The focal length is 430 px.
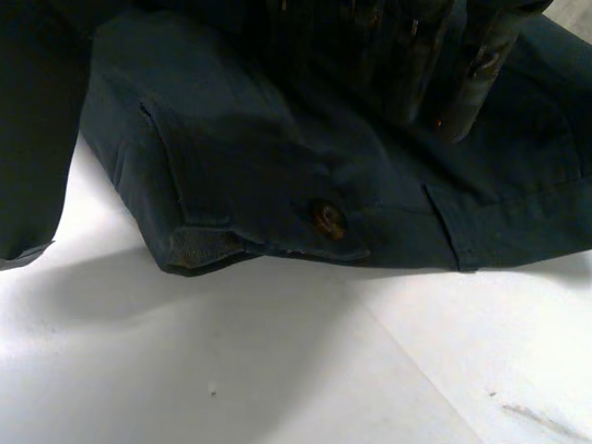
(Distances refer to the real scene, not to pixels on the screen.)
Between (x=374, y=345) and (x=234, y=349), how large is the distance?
57mm

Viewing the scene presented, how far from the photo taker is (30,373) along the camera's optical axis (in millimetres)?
112

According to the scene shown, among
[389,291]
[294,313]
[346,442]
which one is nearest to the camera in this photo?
[346,442]

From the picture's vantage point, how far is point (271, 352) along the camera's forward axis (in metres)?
0.14

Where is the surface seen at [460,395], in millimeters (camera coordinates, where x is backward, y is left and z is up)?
(-167, -63, -67)

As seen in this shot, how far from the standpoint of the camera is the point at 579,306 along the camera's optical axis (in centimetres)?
25.4

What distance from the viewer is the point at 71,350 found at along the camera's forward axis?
12.0cm

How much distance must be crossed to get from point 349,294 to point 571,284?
17.3cm

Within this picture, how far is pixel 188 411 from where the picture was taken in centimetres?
12.1

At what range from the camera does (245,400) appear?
0.426 feet

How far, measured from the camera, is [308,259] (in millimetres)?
175

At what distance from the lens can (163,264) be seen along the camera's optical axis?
143mm

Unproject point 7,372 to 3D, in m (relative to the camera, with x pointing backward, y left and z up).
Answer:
(-0.110, 0.077, -0.040)

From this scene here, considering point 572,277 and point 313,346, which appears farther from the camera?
point 572,277

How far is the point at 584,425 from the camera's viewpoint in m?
0.18

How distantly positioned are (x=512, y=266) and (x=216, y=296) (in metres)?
0.18

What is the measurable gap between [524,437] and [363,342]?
0.07m

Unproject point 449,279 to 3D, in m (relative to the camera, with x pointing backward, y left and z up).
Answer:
(-0.218, -0.076, -0.029)

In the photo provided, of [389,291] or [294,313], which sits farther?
[389,291]

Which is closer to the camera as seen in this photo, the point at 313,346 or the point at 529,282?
the point at 313,346

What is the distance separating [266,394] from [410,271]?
0.338 feet

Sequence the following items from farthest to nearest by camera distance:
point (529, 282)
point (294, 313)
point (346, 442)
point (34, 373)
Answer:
point (529, 282), point (294, 313), point (346, 442), point (34, 373)

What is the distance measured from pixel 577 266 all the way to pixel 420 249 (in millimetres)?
148
